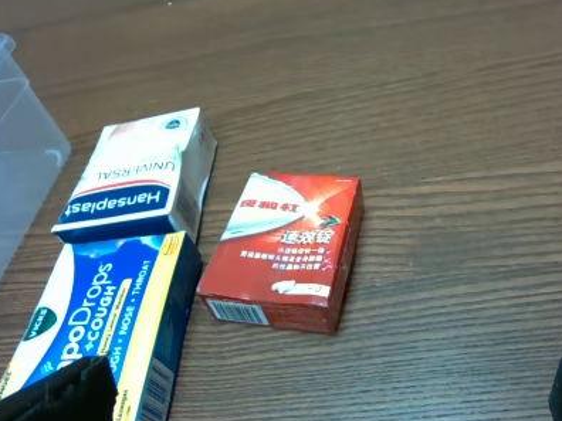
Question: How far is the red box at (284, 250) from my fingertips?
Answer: 6.0in

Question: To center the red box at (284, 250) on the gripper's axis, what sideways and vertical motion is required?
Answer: 0.9in left; 1.9in down

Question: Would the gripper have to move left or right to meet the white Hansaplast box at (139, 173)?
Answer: Left

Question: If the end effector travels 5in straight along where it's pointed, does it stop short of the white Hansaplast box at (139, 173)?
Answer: Yes

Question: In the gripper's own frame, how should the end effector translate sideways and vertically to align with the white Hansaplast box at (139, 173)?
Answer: 4.7in left; 1.1in down

